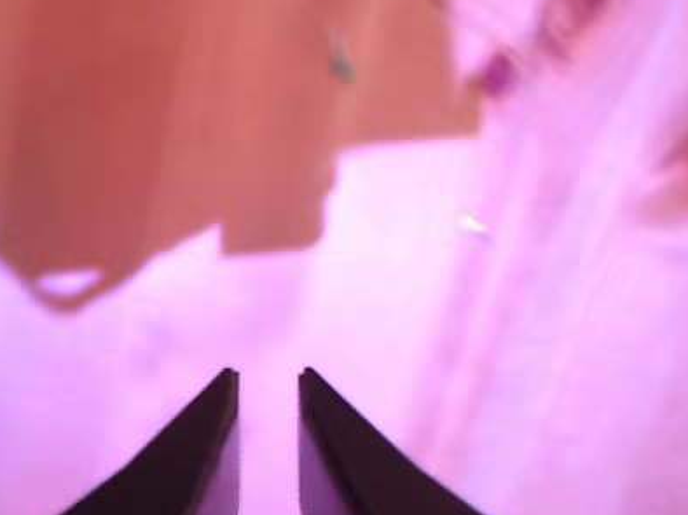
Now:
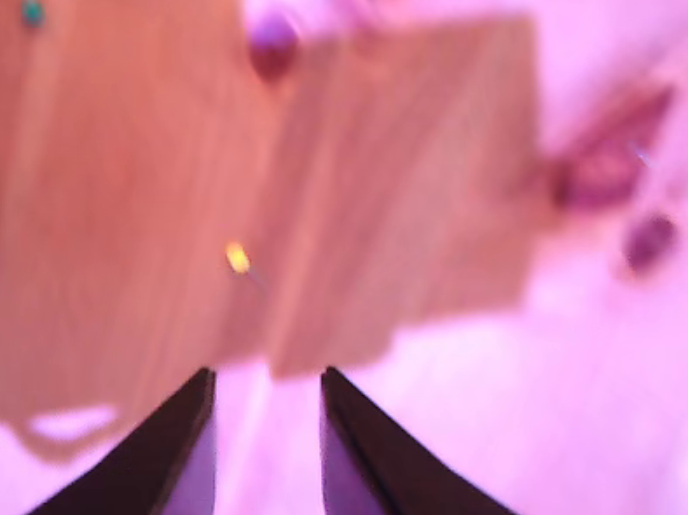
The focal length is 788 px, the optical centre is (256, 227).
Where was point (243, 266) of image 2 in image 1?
[474, 227]
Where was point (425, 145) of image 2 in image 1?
[602, 133]
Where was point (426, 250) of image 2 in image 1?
[602, 208]
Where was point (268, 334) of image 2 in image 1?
[490, 274]
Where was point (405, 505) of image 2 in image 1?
on the gripper
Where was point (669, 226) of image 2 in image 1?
out of view
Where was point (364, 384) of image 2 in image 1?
[557, 307]
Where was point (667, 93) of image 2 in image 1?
out of view
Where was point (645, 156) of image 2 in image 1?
out of view
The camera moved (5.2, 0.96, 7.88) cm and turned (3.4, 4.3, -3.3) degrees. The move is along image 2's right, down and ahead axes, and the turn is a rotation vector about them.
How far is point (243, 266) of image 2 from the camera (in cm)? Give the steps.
Same point in image 1: (474, 227)
Lens distortion: small
Corrected for the turn = (474, 227) rotated by (-3.4, -4.3, 3.3) degrees = (410, 284)
Disparity in x = 410 − 243 = 167 px
Pixels from centre = 410 − 256 = 154 px
Depth = (focal length × move right − pixels from centre × move ahead) / disparity = (788 × 5.2 − 154 × 7.88) / 167 = (4097.6 − 1213.52) / 167 = 2884.08 / 167 = 17.3 cm
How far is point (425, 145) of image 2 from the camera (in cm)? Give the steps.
Same point in image 1: (602, 133)
Lens distortion: small
Corrected for the turn = (602, 133) rotated by (-3.4, -4.3, 3.3) degrees = (536, 200)
Disparity in x = 536 − 425 = 111 px
Pixels from centre = 536 − 256 = 280 px
Depth = (focal length × move right − pixels from centre × move ahead) / disparity = (788 × 5.2 − 280 × 7.88) / 111 = (4097.6 − 2206.4) / 111 = 1891.2 / 111 = 17.0 cm
